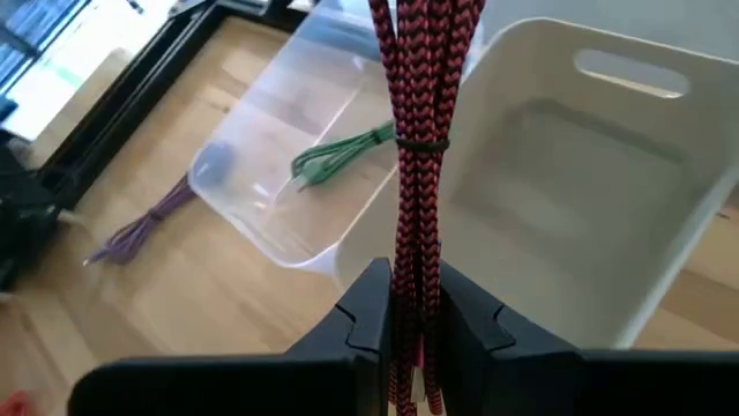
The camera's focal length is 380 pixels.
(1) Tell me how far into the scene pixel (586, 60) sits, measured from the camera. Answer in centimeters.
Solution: I'd estimate 22.7 centimeters.
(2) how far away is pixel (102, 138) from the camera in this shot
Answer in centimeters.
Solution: Its depth is about 45.4 centimeters.
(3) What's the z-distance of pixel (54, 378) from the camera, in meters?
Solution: Pixel (54, 378) sits about 0.349 meters away.
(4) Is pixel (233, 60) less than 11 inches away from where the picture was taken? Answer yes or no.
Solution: no
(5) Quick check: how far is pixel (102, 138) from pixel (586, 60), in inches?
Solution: Best guess: 20.4 inches.
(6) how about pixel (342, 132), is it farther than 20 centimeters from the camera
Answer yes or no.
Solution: yes
